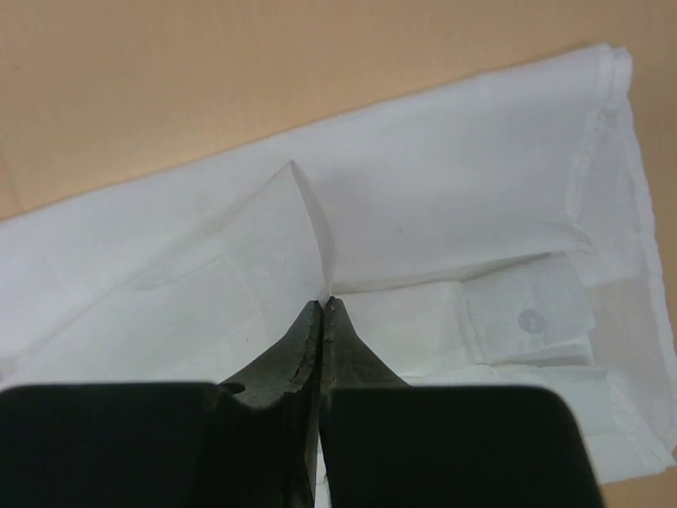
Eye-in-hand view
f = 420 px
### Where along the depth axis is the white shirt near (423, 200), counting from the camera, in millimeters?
229 mm from the camera.

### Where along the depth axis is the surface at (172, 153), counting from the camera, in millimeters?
225 mm from the camera.

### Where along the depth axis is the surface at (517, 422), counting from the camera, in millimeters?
32 mm from the camera.

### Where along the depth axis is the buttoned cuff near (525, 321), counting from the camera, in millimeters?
238 mm from the camera.

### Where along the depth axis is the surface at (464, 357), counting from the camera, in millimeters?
241 mm from the camera.

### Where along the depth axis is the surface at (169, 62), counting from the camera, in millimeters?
216 mm from the camera.

